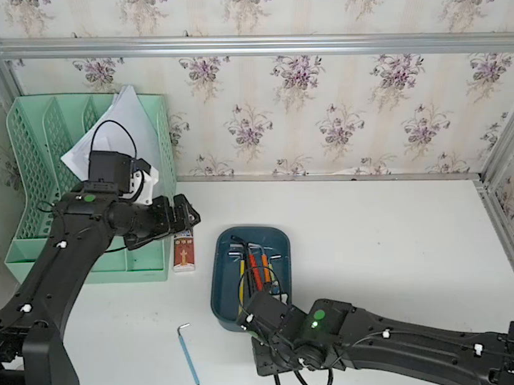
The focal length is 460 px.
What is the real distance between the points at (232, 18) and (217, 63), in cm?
11.0
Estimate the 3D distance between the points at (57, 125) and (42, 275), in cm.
62.3
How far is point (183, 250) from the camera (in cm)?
105.9
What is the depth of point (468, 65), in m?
1.041
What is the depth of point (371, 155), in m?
1.240
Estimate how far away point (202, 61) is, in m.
1.029
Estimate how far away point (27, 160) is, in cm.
106.0
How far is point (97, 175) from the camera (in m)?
0.678
